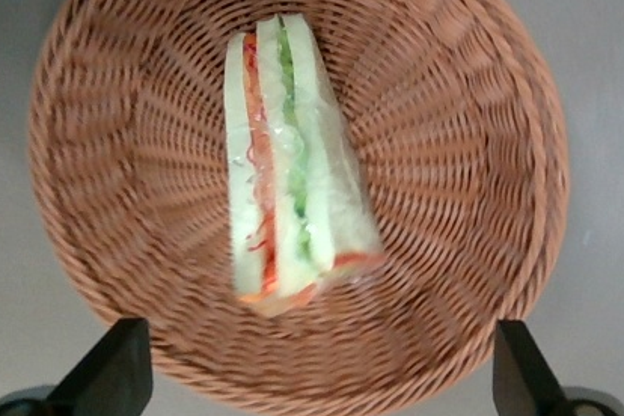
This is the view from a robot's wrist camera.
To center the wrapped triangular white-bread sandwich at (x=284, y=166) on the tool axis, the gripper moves 0.026 meters left and 0.023 meters up.
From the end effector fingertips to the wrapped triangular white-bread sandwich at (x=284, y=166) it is 0.113 meters.
